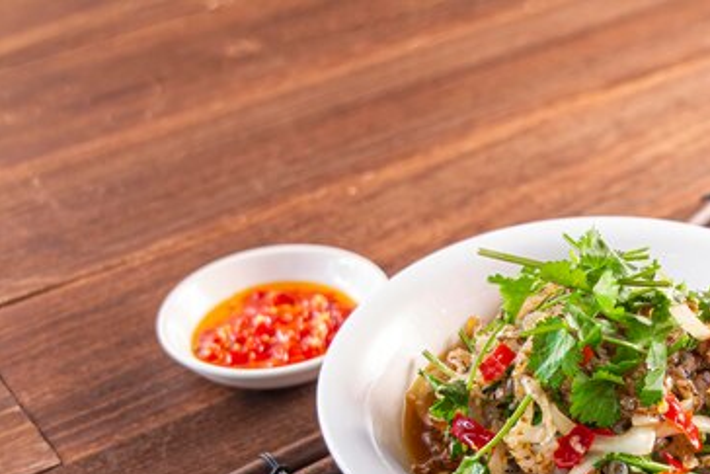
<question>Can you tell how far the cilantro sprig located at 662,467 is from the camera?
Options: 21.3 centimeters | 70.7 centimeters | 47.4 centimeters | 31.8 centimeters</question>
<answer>70.7 centimeters</answer>
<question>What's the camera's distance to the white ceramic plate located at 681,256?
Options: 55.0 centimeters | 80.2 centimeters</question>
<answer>80.2 centimeters</answer>
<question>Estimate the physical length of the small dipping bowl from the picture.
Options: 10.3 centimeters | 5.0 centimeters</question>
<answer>10.3 centimeters</answer>
